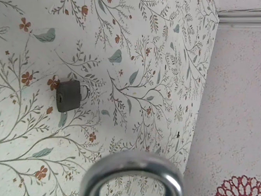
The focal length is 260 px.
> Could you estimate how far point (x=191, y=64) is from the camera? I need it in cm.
66.8
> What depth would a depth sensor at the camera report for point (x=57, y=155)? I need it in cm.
32.0
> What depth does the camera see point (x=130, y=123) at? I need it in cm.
45.3
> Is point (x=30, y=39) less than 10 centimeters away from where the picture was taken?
No
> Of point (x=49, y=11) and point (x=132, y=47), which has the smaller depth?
point (x=49, y=11)
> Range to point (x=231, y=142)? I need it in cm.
75.6
